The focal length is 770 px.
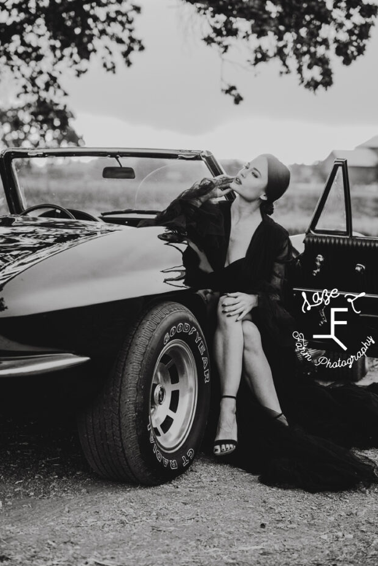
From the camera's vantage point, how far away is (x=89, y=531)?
2802mm

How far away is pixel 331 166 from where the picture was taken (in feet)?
14.0

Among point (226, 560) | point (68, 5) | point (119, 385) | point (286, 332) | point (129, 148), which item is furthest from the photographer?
point (68, 5)

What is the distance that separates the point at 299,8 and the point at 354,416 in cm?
773

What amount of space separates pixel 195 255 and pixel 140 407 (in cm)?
88

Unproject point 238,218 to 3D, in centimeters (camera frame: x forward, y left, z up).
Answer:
(407, -26, 34)

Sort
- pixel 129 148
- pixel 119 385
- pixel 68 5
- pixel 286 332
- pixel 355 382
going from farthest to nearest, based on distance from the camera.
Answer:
pixel 68 5
pixel 355 382
pixel 129 148
pixel 286 332
pixel 119 385

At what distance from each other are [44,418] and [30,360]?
0.32 m

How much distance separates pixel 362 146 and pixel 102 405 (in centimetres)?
284

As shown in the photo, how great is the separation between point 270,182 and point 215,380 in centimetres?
108

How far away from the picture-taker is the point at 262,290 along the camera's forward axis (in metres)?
3.93

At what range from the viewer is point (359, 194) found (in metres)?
5.40

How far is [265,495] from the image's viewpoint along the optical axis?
327 cm

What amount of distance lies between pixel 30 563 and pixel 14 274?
1.04 meters

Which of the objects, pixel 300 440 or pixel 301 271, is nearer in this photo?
pixel 300 440

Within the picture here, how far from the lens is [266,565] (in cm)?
256

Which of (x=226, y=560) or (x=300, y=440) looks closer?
(x=226, y=560)

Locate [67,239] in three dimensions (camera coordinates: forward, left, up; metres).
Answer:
(3.36, 0.53, 0.19)

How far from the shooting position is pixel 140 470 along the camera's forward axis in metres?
3.20

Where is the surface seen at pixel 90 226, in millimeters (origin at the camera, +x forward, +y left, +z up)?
(3713, 478, 272)

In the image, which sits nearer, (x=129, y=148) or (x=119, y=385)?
(x=119, y=385)

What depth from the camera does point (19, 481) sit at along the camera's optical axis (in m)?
3.34

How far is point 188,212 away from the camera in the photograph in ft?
12.7
